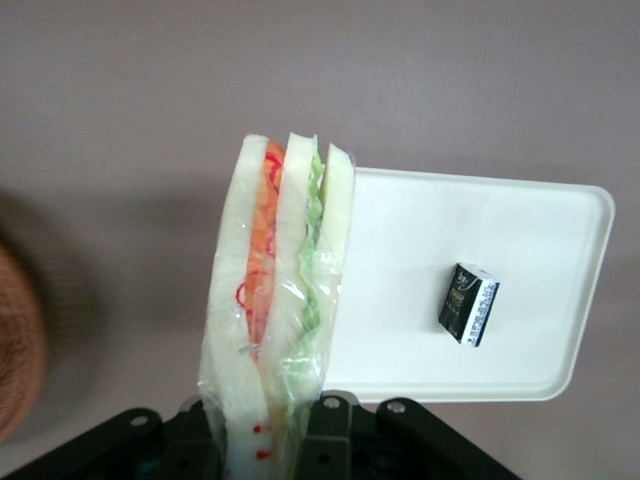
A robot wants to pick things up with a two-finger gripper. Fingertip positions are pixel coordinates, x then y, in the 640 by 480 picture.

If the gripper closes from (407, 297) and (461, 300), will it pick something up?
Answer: No

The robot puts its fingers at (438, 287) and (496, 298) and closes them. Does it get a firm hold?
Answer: Yes

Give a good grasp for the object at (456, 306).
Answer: [[449, 338], [483, 264]]

